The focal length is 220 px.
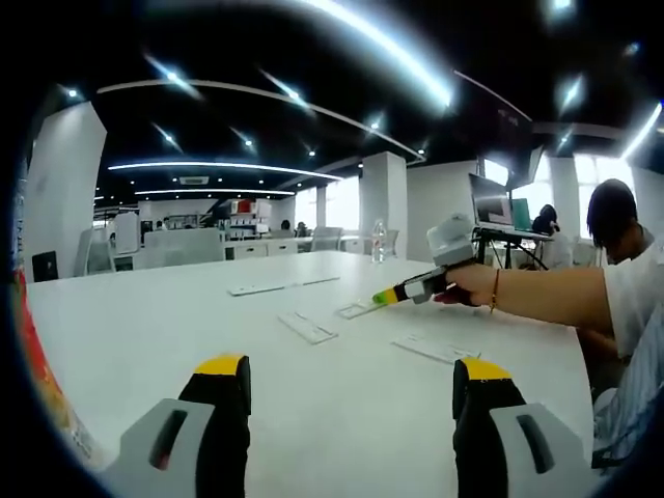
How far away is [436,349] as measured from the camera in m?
0.23

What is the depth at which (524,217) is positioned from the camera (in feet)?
3.95

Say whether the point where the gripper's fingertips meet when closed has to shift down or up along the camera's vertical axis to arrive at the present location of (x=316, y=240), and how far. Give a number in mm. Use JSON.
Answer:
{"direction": "up", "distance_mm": 241}

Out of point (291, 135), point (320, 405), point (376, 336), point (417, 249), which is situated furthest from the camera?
point (417, 249)

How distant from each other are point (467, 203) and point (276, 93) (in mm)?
4031

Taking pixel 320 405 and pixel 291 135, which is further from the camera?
pixel 291 135

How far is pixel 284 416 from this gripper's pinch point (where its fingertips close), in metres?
0.08

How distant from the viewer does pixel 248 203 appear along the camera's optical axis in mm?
5610

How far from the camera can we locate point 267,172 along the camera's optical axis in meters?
5.42

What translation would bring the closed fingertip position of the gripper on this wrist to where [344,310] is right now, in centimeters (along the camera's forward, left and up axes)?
(23.8, 0.1, -4.2)

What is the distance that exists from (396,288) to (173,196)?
7255 millimetres

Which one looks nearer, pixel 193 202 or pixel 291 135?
pixel 291 135

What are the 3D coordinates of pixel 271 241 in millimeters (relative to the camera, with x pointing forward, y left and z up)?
(2432, 879, 171)

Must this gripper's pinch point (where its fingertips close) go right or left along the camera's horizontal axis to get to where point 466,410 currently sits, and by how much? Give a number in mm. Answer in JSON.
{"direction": "right", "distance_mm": 48}

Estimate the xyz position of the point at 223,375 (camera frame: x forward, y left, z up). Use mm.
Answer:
(75, 55, -53)

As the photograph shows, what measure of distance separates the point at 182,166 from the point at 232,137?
5.991 feet

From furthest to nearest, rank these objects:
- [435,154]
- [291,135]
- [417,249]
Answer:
[417,249] → [435,154] → [291,135]

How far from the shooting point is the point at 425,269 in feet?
2.45

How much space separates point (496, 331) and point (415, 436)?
0.704 feet

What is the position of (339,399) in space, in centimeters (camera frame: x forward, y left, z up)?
(15.2, 0.6, -11.8)

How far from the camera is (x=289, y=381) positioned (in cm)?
17.4

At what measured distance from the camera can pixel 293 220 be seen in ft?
20.28

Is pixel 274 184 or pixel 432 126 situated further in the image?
pixel 274 184

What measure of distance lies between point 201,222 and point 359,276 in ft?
20.50

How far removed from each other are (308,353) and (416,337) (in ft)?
0.45

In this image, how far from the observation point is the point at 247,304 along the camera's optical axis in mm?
378

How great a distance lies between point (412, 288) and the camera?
329 millimetres
